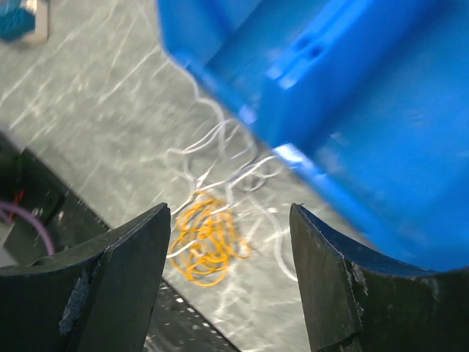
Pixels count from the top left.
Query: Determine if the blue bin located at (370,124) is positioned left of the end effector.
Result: no
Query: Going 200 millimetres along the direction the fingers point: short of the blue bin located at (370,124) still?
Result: no
